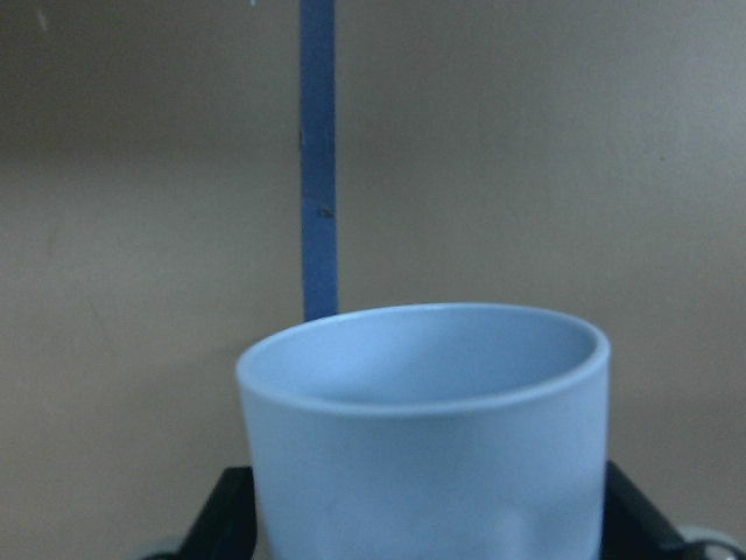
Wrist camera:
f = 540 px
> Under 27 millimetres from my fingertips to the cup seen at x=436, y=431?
no
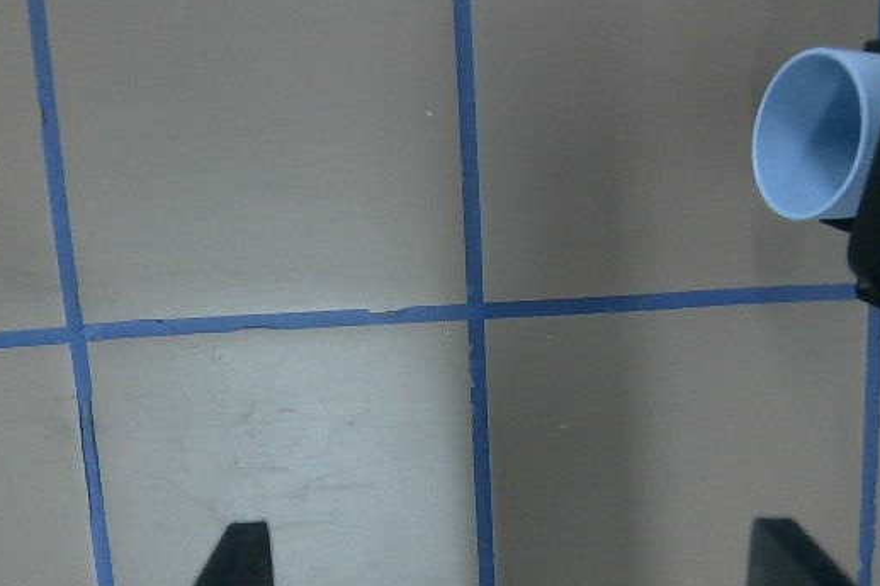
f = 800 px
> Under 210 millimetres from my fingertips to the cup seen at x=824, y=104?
no
